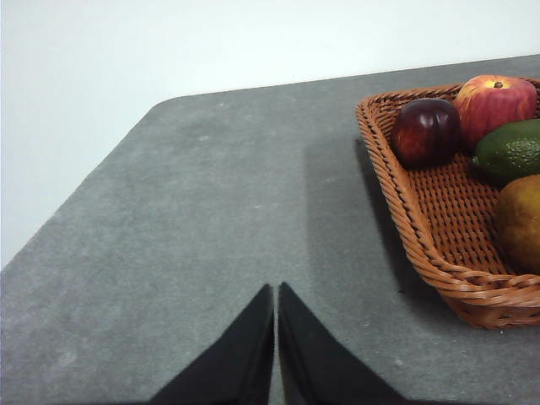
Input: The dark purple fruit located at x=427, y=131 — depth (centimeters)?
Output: 34.0
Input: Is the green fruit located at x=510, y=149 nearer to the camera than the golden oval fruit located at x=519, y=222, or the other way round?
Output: golden oval fruit
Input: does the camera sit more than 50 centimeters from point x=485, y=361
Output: nope
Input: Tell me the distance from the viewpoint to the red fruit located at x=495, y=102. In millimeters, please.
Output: 336
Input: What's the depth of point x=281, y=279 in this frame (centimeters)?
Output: 28.8
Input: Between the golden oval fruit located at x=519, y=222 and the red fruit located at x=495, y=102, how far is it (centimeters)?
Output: 14.7
